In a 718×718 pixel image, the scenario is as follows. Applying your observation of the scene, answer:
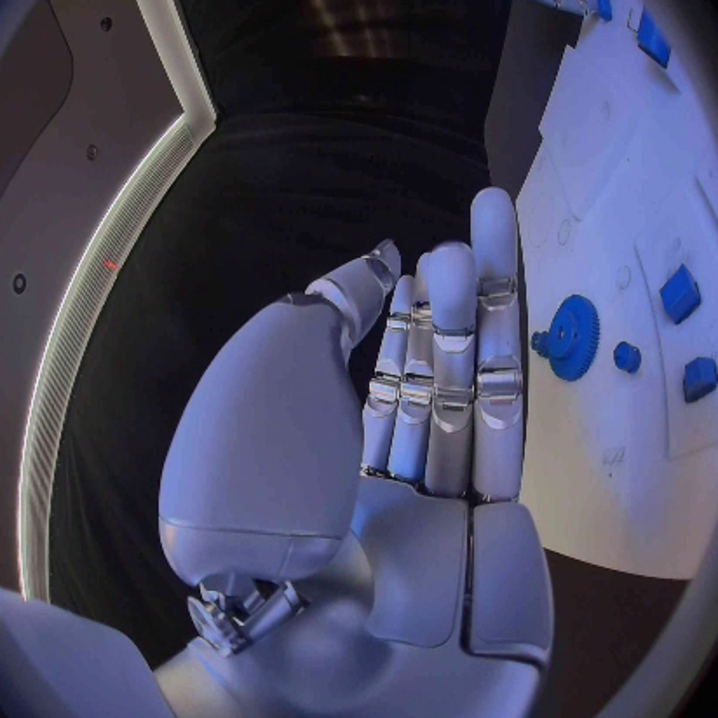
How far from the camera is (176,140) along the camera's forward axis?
894 millimetres

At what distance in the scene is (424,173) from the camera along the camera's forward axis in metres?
0.862

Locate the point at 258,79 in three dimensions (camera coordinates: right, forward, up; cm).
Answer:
(-58.9, 95.0, 135.9)

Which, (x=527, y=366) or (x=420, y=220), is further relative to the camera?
(x=420, y=220)

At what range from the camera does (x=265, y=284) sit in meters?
0.737

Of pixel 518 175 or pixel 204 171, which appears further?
pixel 204 171

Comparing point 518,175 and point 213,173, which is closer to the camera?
point 518,175

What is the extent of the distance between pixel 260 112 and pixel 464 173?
4.119ft

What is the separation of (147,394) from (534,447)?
41.60 inches

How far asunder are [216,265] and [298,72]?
1.056 metres

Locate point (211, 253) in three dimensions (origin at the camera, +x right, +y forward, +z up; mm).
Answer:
(-584, 790, 331)

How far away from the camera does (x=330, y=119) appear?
0.997 meters

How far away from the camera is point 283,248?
77.3cm

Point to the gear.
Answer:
(572, 338)

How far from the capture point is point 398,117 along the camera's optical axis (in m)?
0.988

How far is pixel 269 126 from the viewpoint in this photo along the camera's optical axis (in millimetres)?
1020

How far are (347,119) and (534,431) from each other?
1.341m

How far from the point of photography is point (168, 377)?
67.0 centimetres
